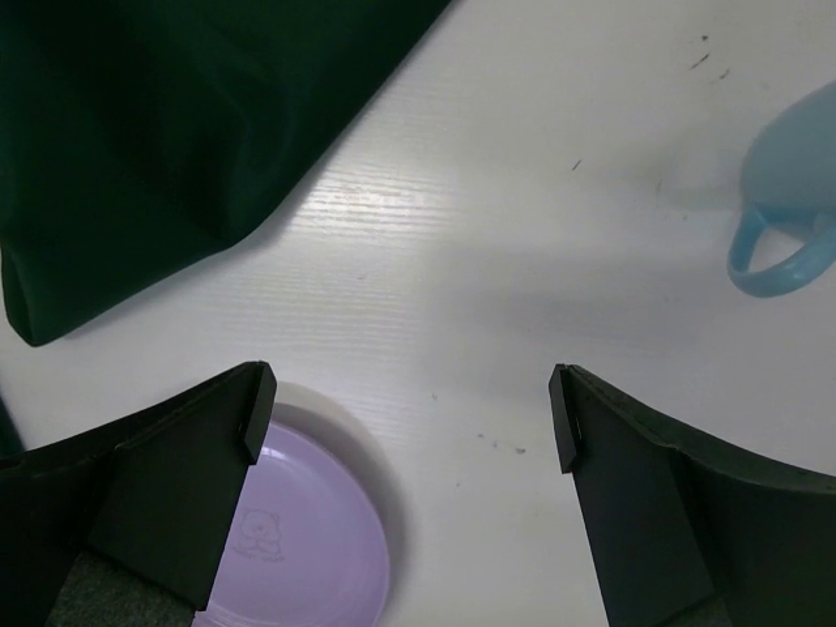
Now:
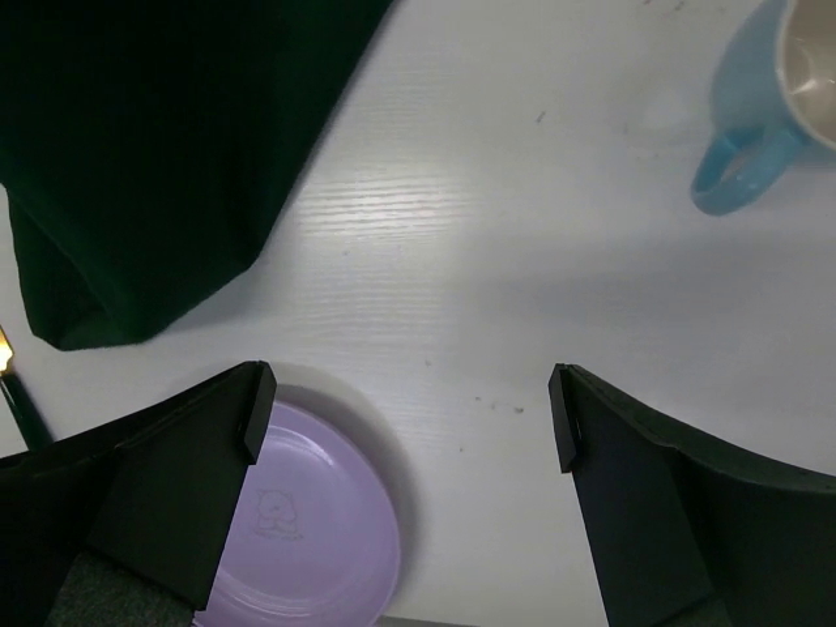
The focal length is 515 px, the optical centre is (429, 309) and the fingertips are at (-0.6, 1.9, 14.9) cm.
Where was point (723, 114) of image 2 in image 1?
[756, 187]
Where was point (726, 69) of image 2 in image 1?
[768, 147]
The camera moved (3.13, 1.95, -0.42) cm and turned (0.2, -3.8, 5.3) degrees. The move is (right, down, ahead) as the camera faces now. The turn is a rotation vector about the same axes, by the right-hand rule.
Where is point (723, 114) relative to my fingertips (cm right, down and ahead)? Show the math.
In image 1: (756, 187)
Lens distortion: small
Without the rotation = (756, 187) rotated by (-0.2, 3.8, -5.3) degrees = (792, 151)
Parallax in x = 792 - 723 = 69 px
Pixels from centre = 792 - 429 = 363 px
Depth = (focal length * move right - pixels from centre * move ahead) / parallax = (515 * 3.13 - 363 * (-0.42)) / 69 = (1611.95 - (-152.46)) / 69 = 1764.41 / 69 = 25.6 cm
Right of the camera ~ 14.9 cm
Down from the camera ~ -9.8 cm
From the fingertips = (right, down, depth) - fingertips = (14.9, -9.8, 25.6) - (-0.6, 1.9, 14.9) = (15.5, -11.7, 10.7) cm
If I closed now, would that point be between the fingertips? no
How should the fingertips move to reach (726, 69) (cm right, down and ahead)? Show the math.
In image 1: (768, 147)
Lens distortion: small
Without the rotation = (768, 147) rotated by (-0.2, 3.8, -5.3) degrees = (801, 108)
Parallax in x = 801 - 726 = 75 px
Pixels from centre = 801 - 429 = 372 px
Depth = (focal length * move right - pixels from centre * move ahead) / parallax = (515 * 3.13 - 372 * (-0.42)) / 75 = (1611.95 - (-156.24)) / 75 = 1768.19 / 75 = 23.6 cm
Right of the camera ~ 13.8 cm
Down from the camera ~ -11.2 cm
From the fingertips = (right, down, depth) - fingertips = (13.8, -11.2, 23.6) - (-0.6, 1.9, 14.9) = (14.4, -13.1, 8.7) cm
If I closed now, would that point be between the fingertips? no
